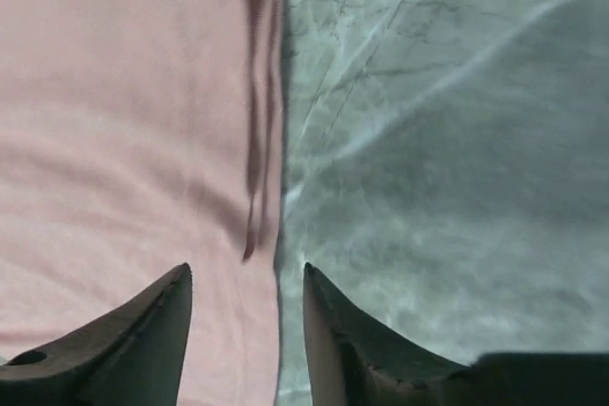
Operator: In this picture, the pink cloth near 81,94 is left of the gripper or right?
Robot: left
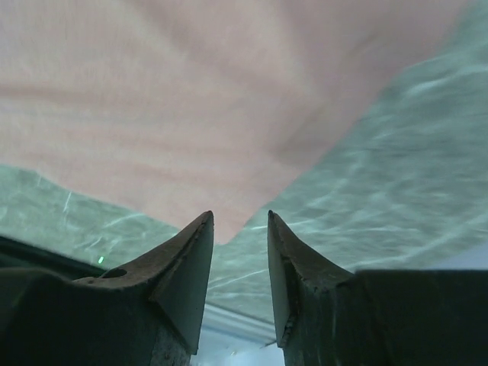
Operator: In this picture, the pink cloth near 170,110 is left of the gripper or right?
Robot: left
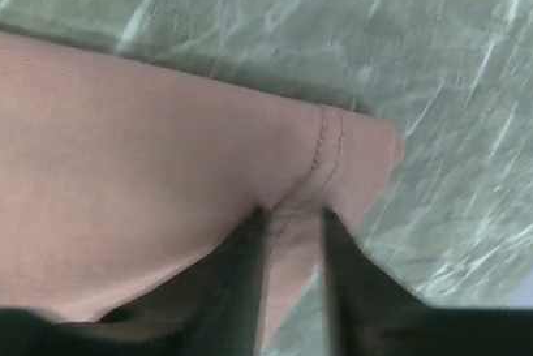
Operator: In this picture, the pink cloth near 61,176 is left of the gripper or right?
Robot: left
